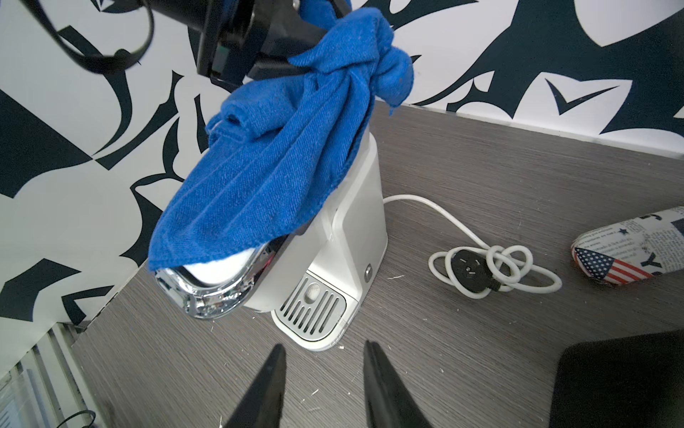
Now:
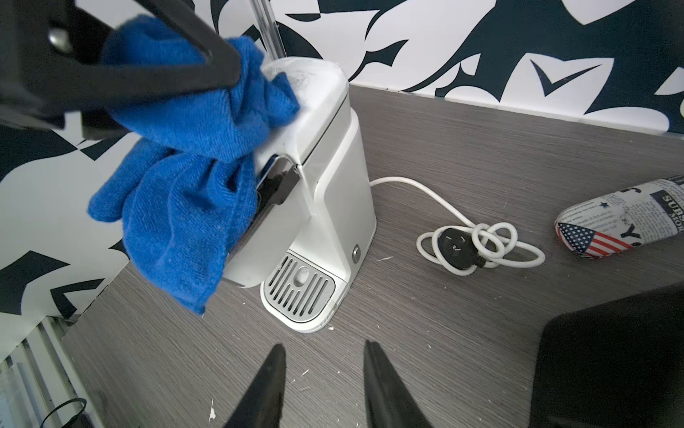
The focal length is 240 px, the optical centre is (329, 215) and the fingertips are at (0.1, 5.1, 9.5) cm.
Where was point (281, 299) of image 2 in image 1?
[292, 316]
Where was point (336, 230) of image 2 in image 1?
[350, 250]
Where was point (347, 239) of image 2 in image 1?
[360, 259]
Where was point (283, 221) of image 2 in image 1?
[302, 249]
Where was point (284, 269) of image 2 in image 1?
[296, 287]
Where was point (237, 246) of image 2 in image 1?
[260, 280]
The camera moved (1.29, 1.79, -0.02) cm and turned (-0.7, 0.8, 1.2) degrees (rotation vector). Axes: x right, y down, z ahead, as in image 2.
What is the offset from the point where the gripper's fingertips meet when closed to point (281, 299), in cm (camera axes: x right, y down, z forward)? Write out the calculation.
In image 1: (292, 316)
Lens distortion: small, but non-square pixels can throw off triangulation
Depth by eye ≈ 33.1 cm
Right of the camera ≈ -6.6 cm
Down from the camera ≈ 10.8 cm
Offset = (right, down, depth) - fingertips = (-6.6, 10.8, 33.1) - (0.1, 5.1, 9.5) = (-6.7, 5.7, 23.6) cm
Between the fingers? no
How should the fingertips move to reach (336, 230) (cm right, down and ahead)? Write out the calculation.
In image 1: (350, 250)
Lens distortion: small, but non-square pixels can throw off triangulation
Depth by eye ≈ 24.0 cm
Right of the camera ≈ 0.7 cm
Down from the camera ≈ 1.3 cm
Offset = (right, down, depth) - fingertips = (0.7, 1.3, 24.0) - (0.1, 5.1, 9.5) = (0.6, -3.8, 14.5) cm
Between the fingers? no
